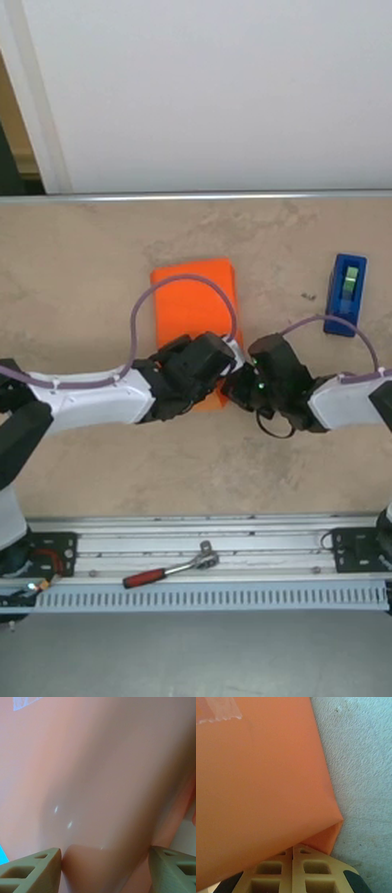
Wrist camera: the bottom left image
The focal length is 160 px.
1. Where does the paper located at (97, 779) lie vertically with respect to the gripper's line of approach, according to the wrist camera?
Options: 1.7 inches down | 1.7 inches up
1.7 inches up
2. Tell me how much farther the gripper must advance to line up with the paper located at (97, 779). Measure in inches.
0.4 inches
